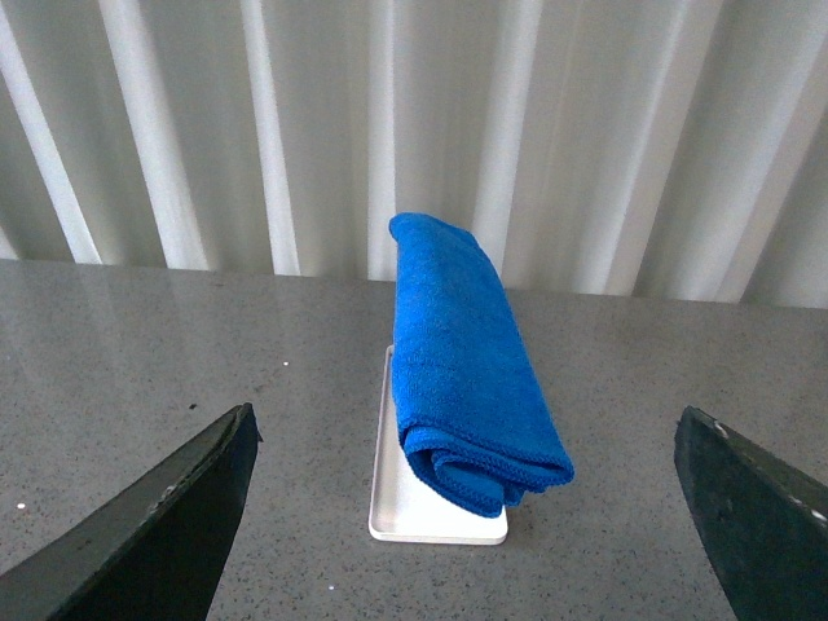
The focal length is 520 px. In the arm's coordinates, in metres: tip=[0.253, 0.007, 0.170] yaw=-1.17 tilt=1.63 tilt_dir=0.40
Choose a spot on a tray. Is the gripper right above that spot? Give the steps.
Tray: at (396, 516)
Going straight down, the gripper lands: below the picture
Gap right in the picture ≈ -0.015 m
Gap up in the picture ≈ 0.211 m
Picture right, in the arm's axes = (cos(yaw), sin(yaw)) = (cos(-1.17), sin(-1.17)) = (0.390, -0.921)
Picture up, in the arm's axes = (-sin(yaw), cos(yaw)) = (0.921, 0.390)
Move = gap right · picture right + gap up · picture up = -0.015 · (0.390, -0.921) + 0.211 · (0.921, 0.390) = (0.188, 0.096) m
New position = tip + move = (0.253, 0.007) + (0.188, 0.096) = (0.441, 0.103) m
Length of the move = √(0.188² + 0.096²) = 0.211 m
Lined up (within 0.02 m)? 0.211 ≥ 0.02, so no
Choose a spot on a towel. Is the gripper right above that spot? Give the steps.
Towel: at (461, 356)
Going straight down, the gripper lands: below the picture
Gap right in the picture ≈ 0.027 m
Gap up in the picture ≈ 0.223 m
Picture right, in the arm's axes = (cos(yaw), sin(yaw)) = (cos(-1.17), sin(-1.17)) = (0.390, -0.921)
Picture up, in the arm's axes = (-sin(yaw), cos(yaw)) = (0.921, 0.390)
Move = gap right · picture right + gap up · picture up = 0.027 · (0.390, -0.921) + 0.223 · (0.921, 0.390) = (0.216, 0.062) m
New position = tip + move = (0.253, 0.007) + (0.216, 0.062) = (0.469, 0.069) m
Length of the move = √(0.216² + 0.062²) = 0.225 m
Lined up (within 0.02 m)? 0.225 ≥ 0.02, so no
